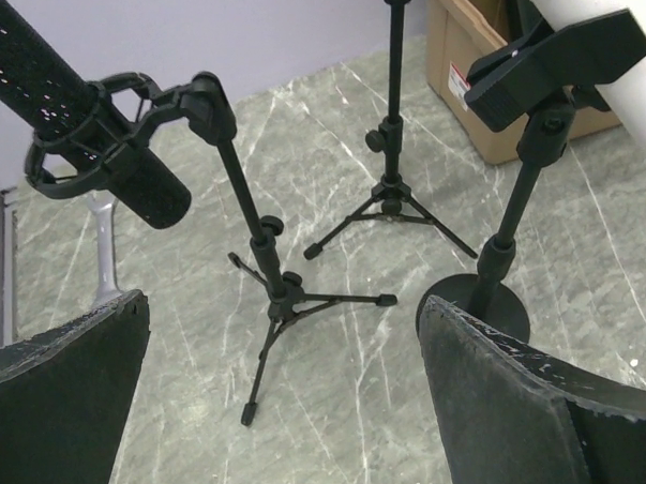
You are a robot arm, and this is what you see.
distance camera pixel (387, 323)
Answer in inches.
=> 19.2 in.
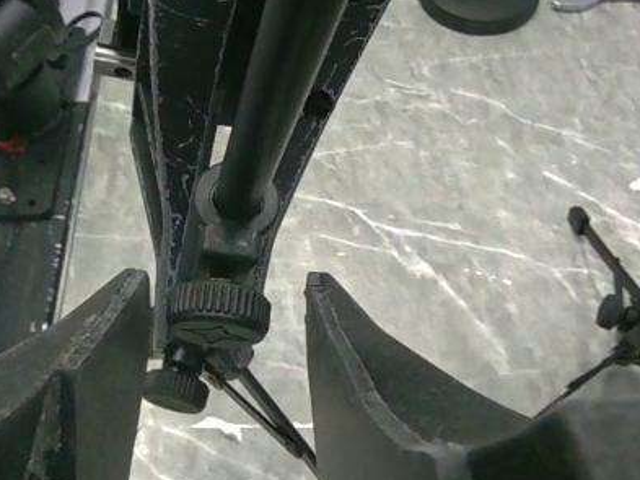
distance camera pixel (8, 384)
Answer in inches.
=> 3.3 in.
